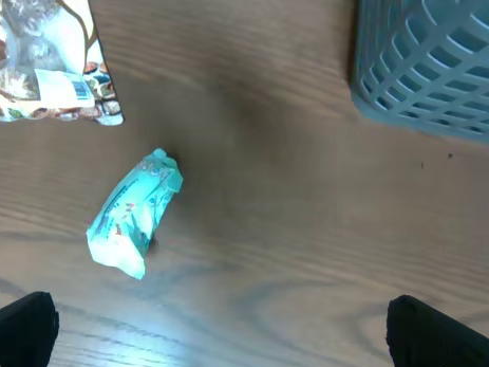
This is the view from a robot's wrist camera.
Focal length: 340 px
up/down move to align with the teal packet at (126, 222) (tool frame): 8.1 centimeters down.
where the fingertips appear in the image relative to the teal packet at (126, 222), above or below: Below.
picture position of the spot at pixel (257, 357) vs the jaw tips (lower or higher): Lower.
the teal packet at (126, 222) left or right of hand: Left.
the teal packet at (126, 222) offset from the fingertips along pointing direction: 18.0 centimeters.
